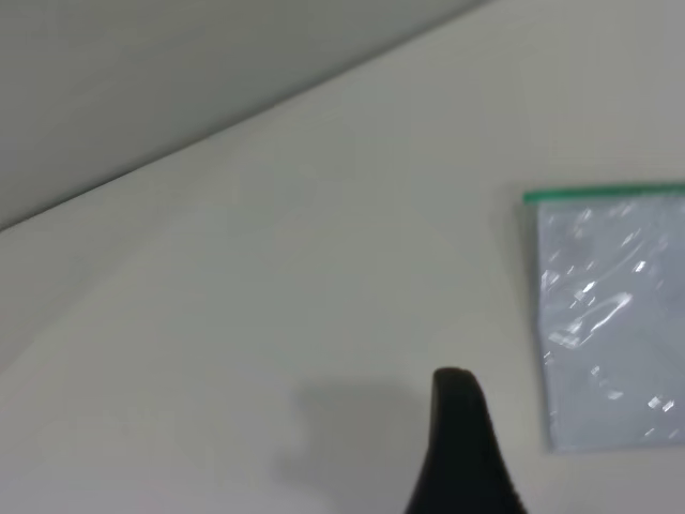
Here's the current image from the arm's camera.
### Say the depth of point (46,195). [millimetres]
620 millimetres

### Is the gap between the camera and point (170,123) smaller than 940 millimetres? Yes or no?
Yes

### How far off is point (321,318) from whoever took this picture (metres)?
0.611 metres

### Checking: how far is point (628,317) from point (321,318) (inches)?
10.9 inches

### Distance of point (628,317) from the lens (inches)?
23.4 inches

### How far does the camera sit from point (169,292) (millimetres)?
623 millimetres

